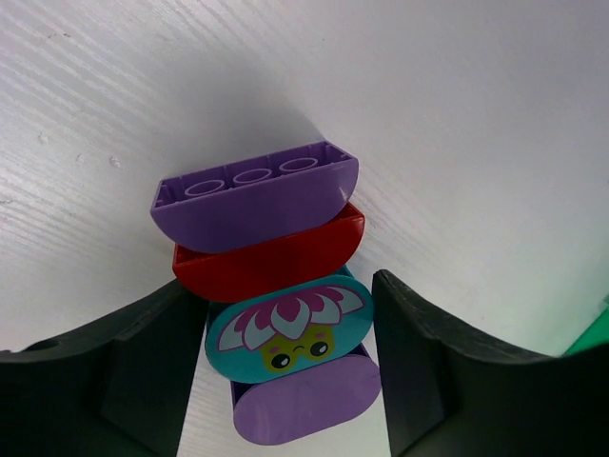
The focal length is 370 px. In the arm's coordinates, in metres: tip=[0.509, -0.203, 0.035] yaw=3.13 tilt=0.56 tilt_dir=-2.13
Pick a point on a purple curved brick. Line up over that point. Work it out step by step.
Purple curved brick: pixel (248, 202)
Spot straight below the gripper: (286, 276)
Error right in the image ≈ -0.017 m
Error up in the image ≈ 0.042 m
Image right, in the arm's axes = (cos(yaw), sin(yaw)) = (cos(3.13), sin(3.13)) = (-1.000, 0.012)
Image up, in the arm's axes = (-sin(yaw), cos(yaw)) = (-0.012, -1.000)
Move = error right × image right + error up × image up = -0.017 × (-1.000, 0.012) + 0.042 × (-0.012, -1.000) = (0.016, -0.042) m
New position = tip + move = (0.509, -0.203) + (0.016, -0.042) = (0.525, -0.245) m
Length of the move = √(0.016² + (-0.042)²) = 0.045 m
Already lined up (within 0.02 m)? 0.045 ≥ 0.02, so no
